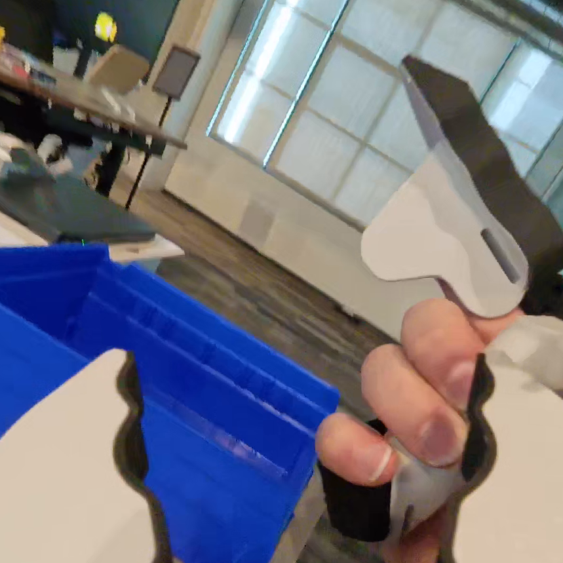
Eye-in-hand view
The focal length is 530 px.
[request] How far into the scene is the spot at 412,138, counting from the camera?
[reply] 5277 millimeters
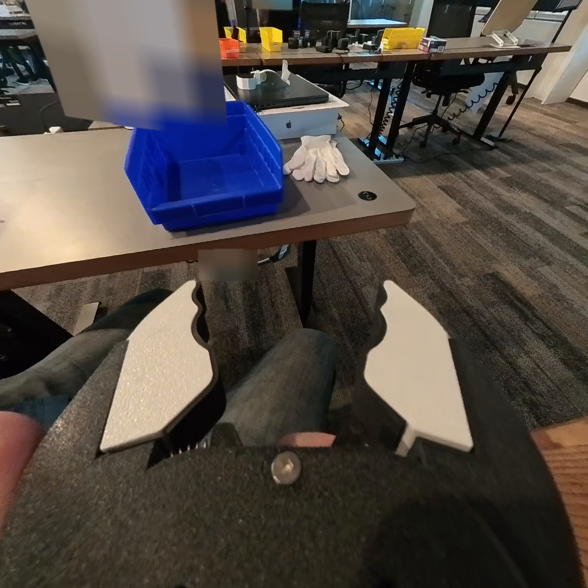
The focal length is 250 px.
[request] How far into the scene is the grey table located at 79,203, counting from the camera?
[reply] 455 millimeters
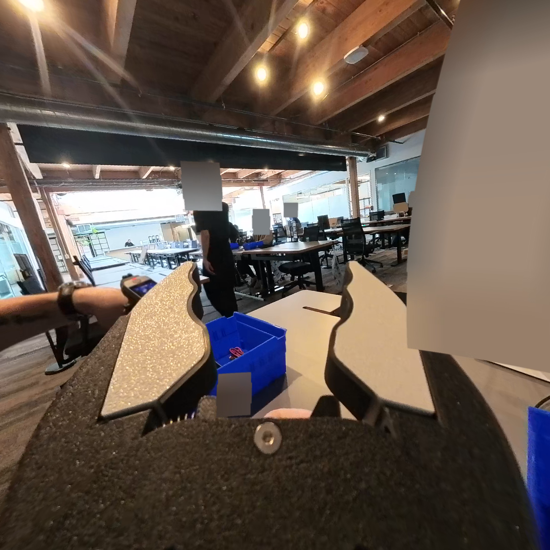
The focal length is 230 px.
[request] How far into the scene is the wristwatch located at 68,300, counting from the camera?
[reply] 364 millimeters
